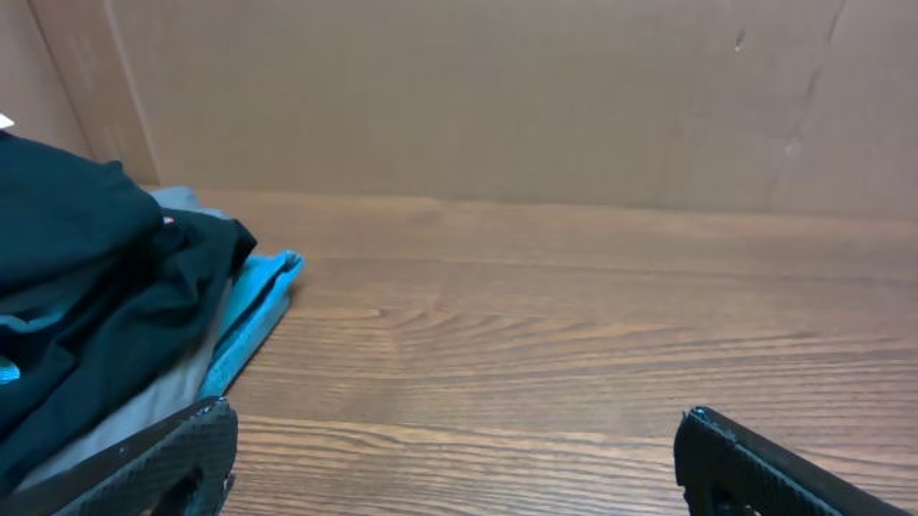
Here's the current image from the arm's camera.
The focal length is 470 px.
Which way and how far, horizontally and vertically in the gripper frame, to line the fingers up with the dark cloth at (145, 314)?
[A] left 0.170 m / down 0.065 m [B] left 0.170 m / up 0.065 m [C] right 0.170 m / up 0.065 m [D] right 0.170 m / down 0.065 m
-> [A]
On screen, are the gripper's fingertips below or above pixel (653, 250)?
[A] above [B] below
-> [B]
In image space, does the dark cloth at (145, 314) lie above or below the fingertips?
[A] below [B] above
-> [B]
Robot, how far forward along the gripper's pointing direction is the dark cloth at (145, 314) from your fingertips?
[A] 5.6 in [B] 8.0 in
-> [A]
